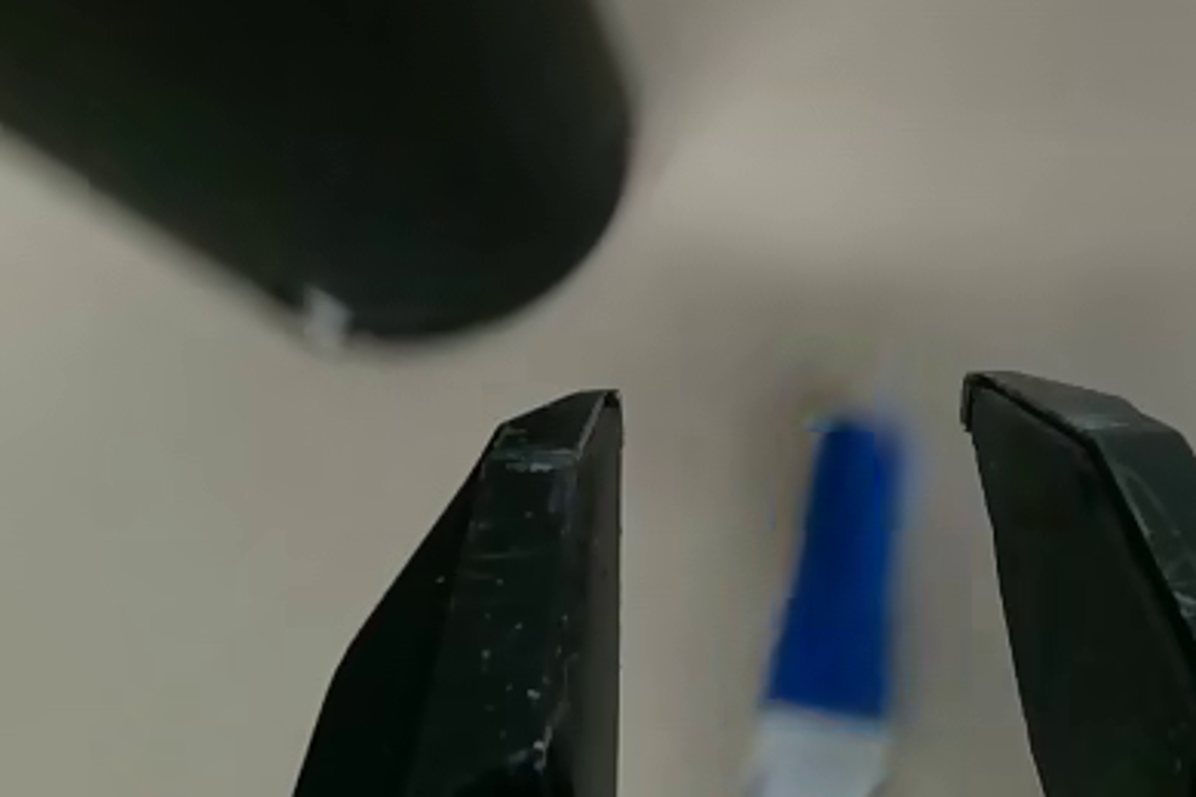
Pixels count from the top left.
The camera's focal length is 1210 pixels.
What's the physical length of the blue cap in cm? Number only.

3.2

How much is the width of the blue cap in cm? Number only.

1.0

